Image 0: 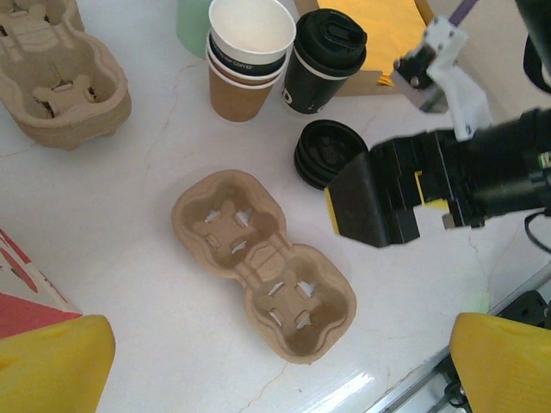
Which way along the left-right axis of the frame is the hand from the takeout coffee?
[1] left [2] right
[1]
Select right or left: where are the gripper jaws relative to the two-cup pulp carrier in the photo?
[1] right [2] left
[1]
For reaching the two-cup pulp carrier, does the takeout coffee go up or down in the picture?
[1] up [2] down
[2]
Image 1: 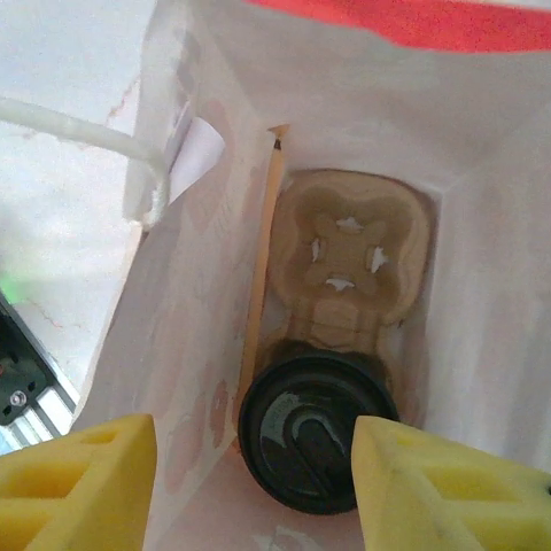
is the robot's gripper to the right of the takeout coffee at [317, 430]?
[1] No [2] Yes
[1]
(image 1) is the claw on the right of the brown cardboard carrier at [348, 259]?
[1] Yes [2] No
[2]
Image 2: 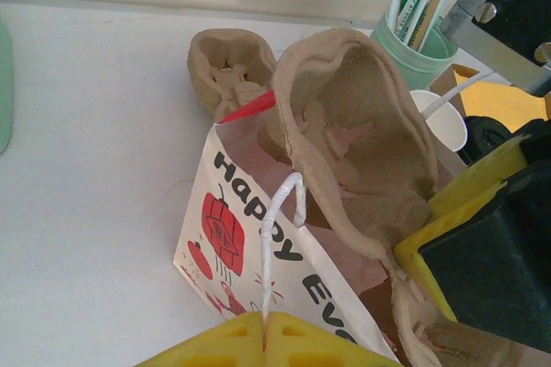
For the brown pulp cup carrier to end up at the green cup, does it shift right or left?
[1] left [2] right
[2]
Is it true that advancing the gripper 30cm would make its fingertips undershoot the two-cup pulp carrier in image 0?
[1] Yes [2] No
[2]
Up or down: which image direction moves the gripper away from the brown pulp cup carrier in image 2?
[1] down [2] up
[1]
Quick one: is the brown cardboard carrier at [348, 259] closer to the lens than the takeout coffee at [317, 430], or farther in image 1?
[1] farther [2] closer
[1]
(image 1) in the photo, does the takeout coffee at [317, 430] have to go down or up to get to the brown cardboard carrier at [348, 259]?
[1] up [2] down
[1]
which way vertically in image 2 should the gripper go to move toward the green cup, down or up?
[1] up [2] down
[1]
